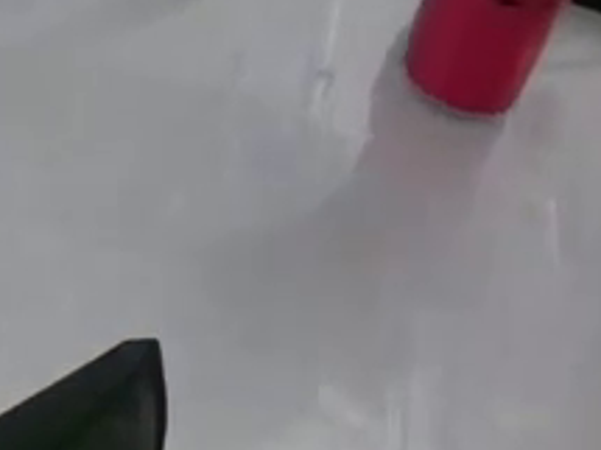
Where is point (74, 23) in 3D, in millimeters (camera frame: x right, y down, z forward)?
(-108, -96, 442)

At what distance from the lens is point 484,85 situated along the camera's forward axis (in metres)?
0.46

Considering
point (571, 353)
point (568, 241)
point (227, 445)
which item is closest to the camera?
point (227, 445)

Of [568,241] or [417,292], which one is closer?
[417,292]

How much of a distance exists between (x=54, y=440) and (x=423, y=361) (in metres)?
0.28

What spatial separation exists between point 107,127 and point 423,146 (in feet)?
0.49

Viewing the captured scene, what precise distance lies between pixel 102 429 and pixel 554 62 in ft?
1.60

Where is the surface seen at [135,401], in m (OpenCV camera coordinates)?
(-0.016, 0.018, 0.092)

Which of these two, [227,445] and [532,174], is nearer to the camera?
[227,445]

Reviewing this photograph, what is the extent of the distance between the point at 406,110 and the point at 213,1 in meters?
0.12

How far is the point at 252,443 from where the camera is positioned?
305mm

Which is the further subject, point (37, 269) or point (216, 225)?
point (216, 225)

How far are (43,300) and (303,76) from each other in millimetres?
190

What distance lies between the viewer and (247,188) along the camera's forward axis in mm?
390

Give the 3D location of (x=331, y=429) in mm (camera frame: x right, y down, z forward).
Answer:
(11, 71, 316)

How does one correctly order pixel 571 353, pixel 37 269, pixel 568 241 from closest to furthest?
pixel 37 269, pixel 571 353, pixel 568 241

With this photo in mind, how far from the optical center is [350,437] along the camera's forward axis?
0.32 meters

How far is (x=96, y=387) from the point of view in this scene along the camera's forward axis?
0.09m

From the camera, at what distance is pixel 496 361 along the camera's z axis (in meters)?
0.36

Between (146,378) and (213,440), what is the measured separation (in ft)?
0.71

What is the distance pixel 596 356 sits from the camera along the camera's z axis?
37.2 cm

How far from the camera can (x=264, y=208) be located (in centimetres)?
38.5

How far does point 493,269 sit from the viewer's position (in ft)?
1.29
